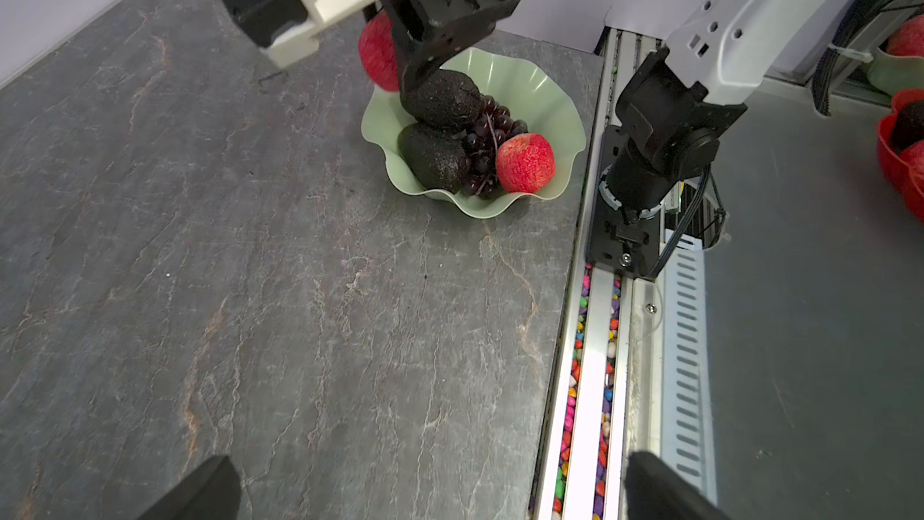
Operator: I want to know the distance between the gripper fingertips and the dark avocado at pixel (434, 155).
Robot: About 32.1 cm from the dark avocado at pixel (434, 155).
